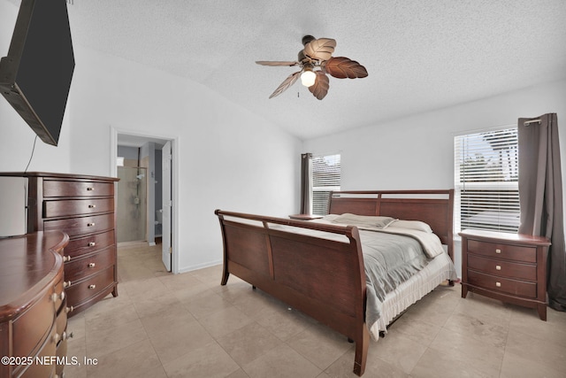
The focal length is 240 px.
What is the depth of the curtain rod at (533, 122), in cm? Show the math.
Opposite edges: (523, 123), (541, 120)
Physical size ≈ 19.4 cm
Apparent size = √((541 - 523)² + (123 - 120)²) = 18 px
Distance from the camera = focal length · physical size / apparent size = 240 · 19.4 / 18 = 258.7 cm
